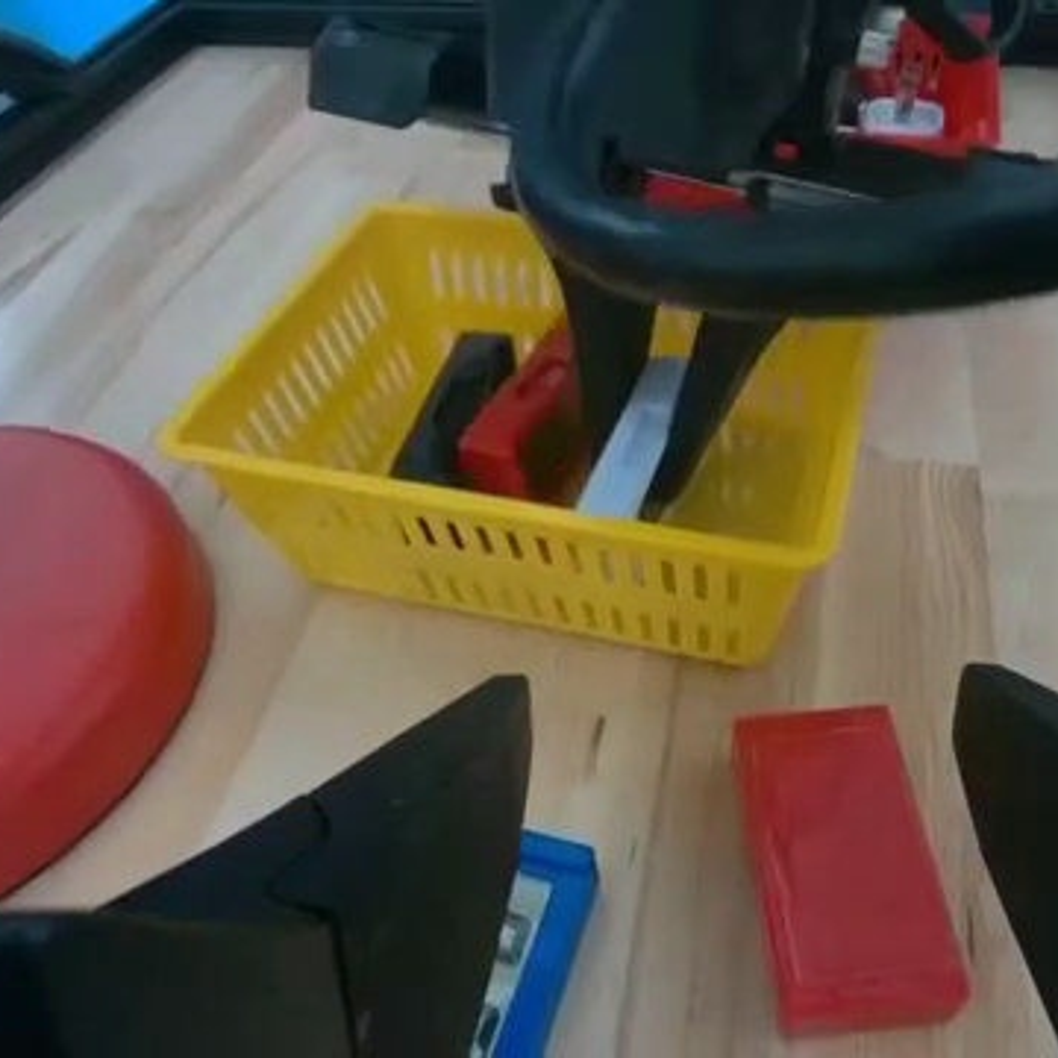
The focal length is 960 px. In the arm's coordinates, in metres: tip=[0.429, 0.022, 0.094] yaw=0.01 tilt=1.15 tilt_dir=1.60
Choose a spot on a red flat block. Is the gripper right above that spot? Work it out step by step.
Red flat block: at (844, 862)
Going straight down, the gripper lands at: (744, 1021)
Error right in the picture ≈ 0.020 m
Error up in the picture ≈ 0.023 m
Picture right, in the arm's axes = (cos(yaw), sin(yaw)) = (cos(0.01), sin(0.01)) = (1.000, 0.010)
Picture up, in the arm's axes = (-sin(yaw), cos(yaw)) = (-0.010, 1.000)
Move = error right × picture right + error up × picture up = 0.020 × (1.000, 0.010) + 0.023 × (-0.010, 1.000) = (0.020, 0.023) m
New position = tip + move = (0.429, 0.022) + (0.020, 0.023) = (0.449, 0.045) m
Length of the move = √(0.020² + 0.023²) = 0.030 m
Lined up (within 0.02 m)? 0.030 ≥ 0.02, so no
